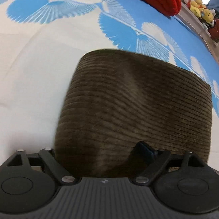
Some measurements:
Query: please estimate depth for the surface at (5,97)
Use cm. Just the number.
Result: 15.3
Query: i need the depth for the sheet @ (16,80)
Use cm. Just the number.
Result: 16.7
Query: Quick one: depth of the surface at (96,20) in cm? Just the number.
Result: 29.0
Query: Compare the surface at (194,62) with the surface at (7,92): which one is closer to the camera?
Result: surface at (7,92)
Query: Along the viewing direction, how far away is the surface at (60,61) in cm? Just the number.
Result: 21.2
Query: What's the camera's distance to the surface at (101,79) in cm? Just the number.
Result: 14.3
